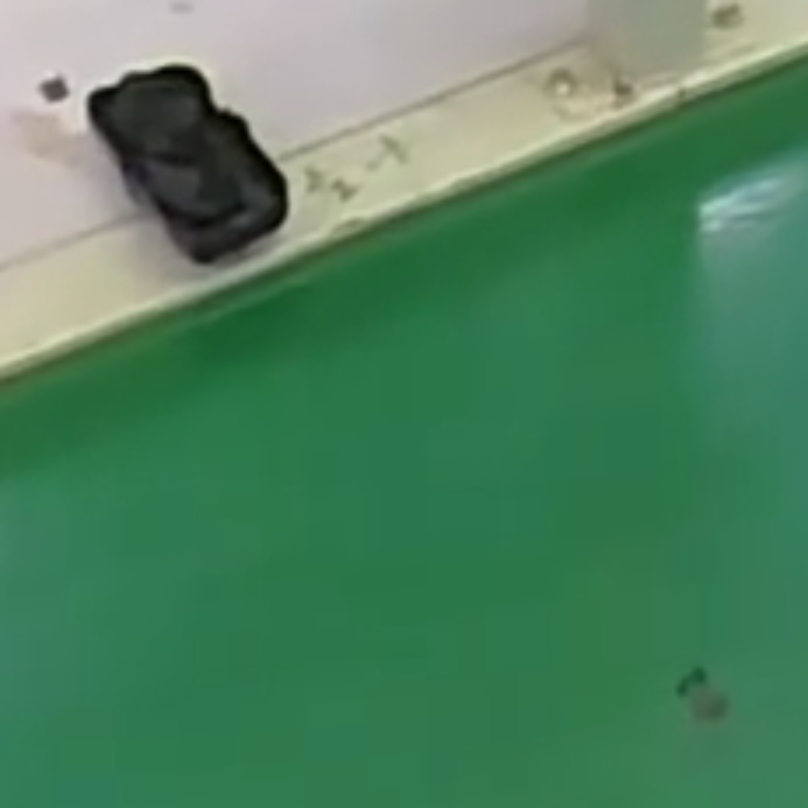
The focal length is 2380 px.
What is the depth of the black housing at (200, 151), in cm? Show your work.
Opposite edges: (128, 73), (251, 246)
Physical size ≈ 8.7 cm
Size in the image = √((251 - 128)² + (246 - 73)²) = 212 px
Depth = focal length × physical size / size in the image = 2380 × 8.7 / 212 = 97.7 cm
